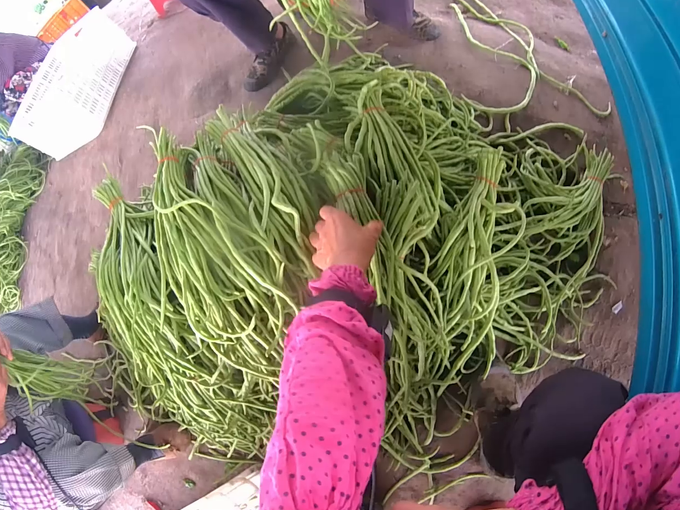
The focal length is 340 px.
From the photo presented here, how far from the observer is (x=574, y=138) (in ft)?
2.067

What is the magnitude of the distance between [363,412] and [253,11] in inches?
36.38

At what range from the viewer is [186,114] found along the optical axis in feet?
3.121

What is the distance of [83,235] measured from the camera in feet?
3.296

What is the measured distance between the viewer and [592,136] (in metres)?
0.620

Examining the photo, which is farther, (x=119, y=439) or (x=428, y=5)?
(x=428, y=5)

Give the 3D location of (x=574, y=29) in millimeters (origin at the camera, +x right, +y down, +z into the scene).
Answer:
(750, -706, 694)

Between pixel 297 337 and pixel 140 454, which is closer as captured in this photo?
pixel 297 337

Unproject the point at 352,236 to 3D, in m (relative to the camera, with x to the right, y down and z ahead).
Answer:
(0.016, -0.023, 0.415)

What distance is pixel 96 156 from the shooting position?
104.9 centimetres

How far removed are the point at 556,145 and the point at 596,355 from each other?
1.558 ft

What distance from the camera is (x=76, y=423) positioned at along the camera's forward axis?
645mm

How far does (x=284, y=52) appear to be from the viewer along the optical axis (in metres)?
0.878

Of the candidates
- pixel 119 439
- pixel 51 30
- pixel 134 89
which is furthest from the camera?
pixel 51 30

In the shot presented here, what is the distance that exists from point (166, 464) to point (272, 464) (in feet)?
2.478

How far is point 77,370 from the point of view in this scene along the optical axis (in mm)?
579

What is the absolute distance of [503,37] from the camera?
2.440 ft

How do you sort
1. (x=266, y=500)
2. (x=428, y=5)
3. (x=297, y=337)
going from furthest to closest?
(x=428, y=5)
(x=297, y=337)
(x=266, y=500)

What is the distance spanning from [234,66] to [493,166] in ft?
2.700

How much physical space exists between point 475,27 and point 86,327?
1.419m

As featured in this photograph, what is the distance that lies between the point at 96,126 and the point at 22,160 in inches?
25.39

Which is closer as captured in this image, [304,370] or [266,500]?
[266,500]

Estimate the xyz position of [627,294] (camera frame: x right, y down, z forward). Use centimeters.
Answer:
(63.2, 7.9, 53.8)
